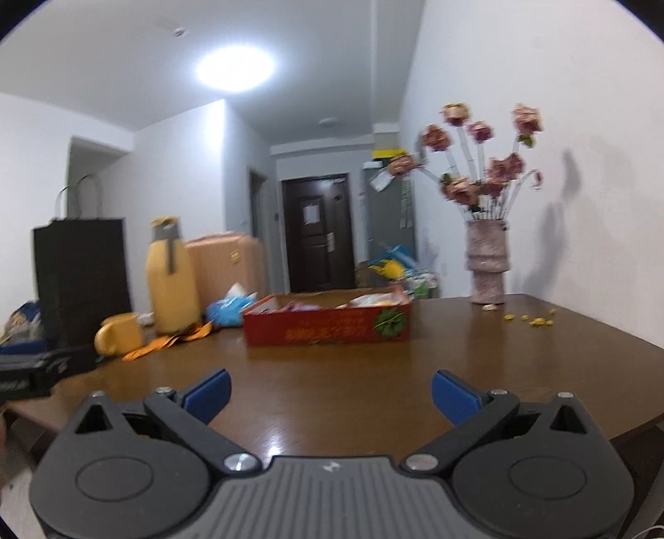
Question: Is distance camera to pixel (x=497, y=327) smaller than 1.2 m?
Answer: yes

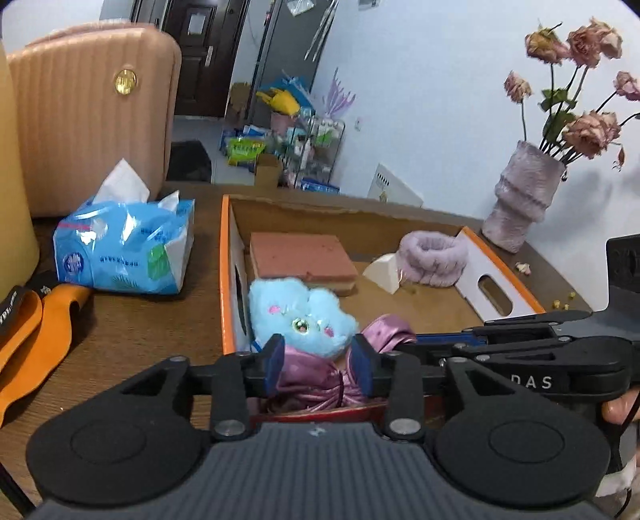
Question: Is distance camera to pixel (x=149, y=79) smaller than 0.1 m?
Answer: no

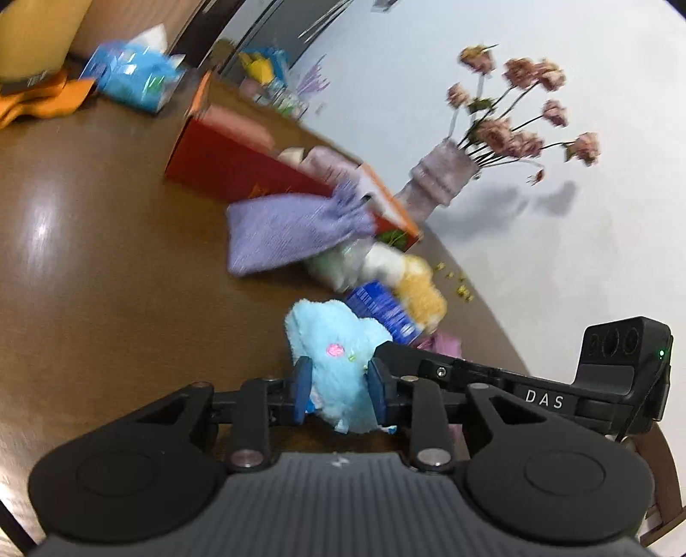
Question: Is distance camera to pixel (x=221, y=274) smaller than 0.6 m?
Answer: yes

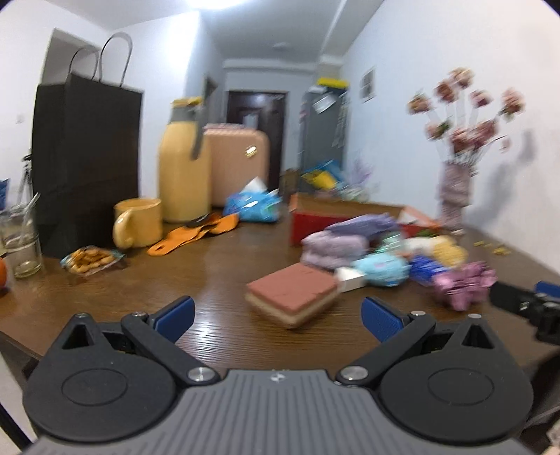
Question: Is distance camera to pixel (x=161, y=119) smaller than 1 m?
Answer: no

